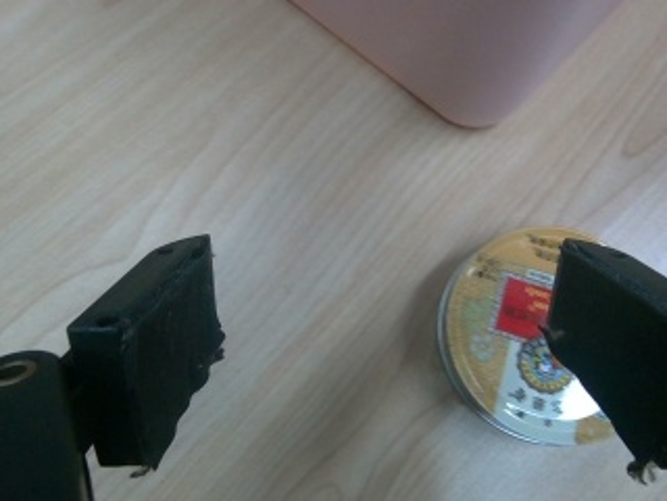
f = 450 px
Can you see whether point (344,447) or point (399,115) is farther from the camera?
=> Looks like point (399,115).
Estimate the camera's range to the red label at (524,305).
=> The depth is 14.5 cm.
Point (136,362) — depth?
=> The camera is 6.7 cm from point (136,362).
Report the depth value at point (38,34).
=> 21.7 cm or so.
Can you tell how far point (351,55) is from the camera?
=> Roughly 20.2 cm.
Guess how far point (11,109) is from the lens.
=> Maybe 20.6 cm.
